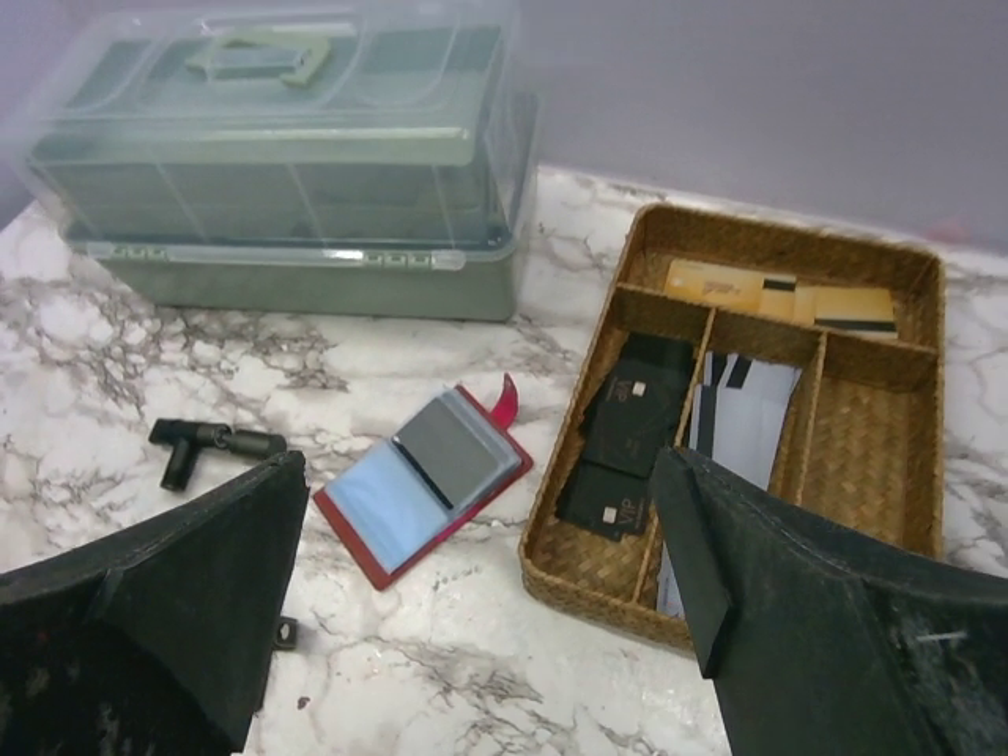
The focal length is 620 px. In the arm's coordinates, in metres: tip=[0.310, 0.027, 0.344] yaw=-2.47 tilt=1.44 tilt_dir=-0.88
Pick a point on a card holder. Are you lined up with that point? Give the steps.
Card holder: at (426, 479)
Where the gripper would land, going straight down: (557, 666)
Offset right in the image ≈ -0.099 m
Offset up in the image ≈ 0.139 m
Image right, in the arm's axes = (cos(yaw), sin(yaw)) = (cos(-2.47), sin(-2.47)) = (-0.783, -0.622)
Image up, in the arm's axes = (-sin(yaw), cos(yaw)) = (0.622, -0.783)
Move = offset right × image right + offset up × image up = -0.099 × (-0.783, -0.622) + 0.139 × (0.622, -0.783) = (0.164, -0.047) m
Goal = tip + move = (0.310, 0.027) + (0.164, -0.047) = (0.474, -0.020) m
Distance to move = √(0.164² + (-0.047)²) = 0.171 m
Lined up (within 0.02 m)? 0.171 ≥ 0.02, so no
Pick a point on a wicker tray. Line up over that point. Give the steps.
Wicker tray: at (859, 452)
Where the gripper would land, going straight down: (557, 666)
Offset right in the image ≈ 0.244 m
Offset up in the image ≈ 0.147 m
Image right, in the arm's axes = (cos(yaw), sin(yaw)) = (cos(-2.47), sin(-2.47)) = (-0.783, -0.622)
Image up, in the arm's axes = (-sin(yaw), cos(yaw)) = (0.622, -0.783)
Move = offset right × image right + offset up × image up = 0.244 × (-0.783, -0.622) + 0.147 × (0.622, -0.783) = (-0.100, -0.267) m
Goal = tip + move = (0.310, 0.027) + (-0.100, -0.267) = (0.210, -0.240) m
Distance to move = √((-0.100)² + (-0.267)²) = 0.285 m
Already lined up (within 0.02 m)? 0.285 ≥ 0.02, so no
